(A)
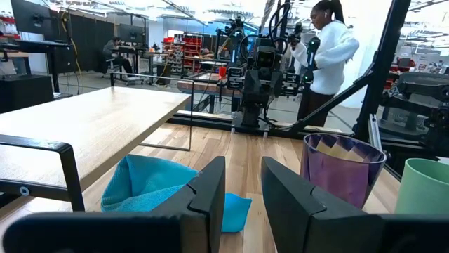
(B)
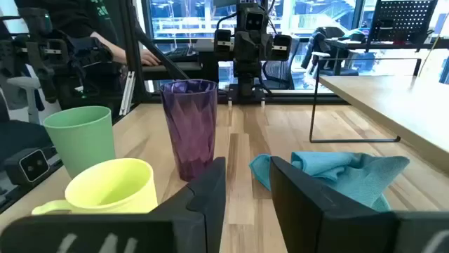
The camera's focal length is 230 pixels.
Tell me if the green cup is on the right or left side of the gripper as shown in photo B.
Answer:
left
